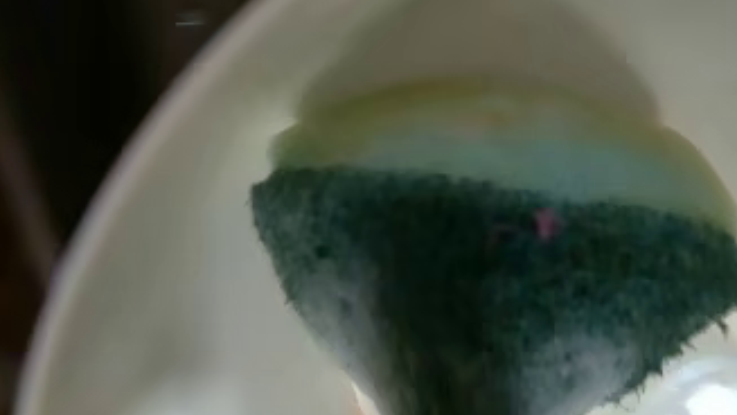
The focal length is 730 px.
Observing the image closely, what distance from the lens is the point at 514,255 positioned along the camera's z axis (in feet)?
0.22

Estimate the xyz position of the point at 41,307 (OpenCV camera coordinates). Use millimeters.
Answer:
(-49, 15, 120)

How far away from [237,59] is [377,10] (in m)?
0.02

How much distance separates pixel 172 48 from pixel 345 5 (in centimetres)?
2.9

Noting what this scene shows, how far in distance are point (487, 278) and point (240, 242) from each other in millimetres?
42

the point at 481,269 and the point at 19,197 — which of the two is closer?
the point at 481,269

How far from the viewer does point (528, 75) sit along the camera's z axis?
0.285 ft

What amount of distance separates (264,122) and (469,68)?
25 millimetres

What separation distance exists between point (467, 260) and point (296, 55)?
3.5 centimetres

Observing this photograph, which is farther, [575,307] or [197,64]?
[197,64]

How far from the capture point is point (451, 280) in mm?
67

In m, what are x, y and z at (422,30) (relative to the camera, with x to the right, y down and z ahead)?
(0.006, -0.021, 0.085)

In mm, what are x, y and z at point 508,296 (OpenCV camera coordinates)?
(13, 8, 67)

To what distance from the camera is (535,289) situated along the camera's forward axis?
6.7 cm

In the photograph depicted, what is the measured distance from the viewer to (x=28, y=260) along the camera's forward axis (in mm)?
117

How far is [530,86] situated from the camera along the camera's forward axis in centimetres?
8.6

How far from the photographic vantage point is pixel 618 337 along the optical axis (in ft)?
0.23

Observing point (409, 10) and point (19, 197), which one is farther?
point (19, 197)

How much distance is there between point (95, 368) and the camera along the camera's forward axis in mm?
104

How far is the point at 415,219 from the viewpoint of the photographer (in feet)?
0.22
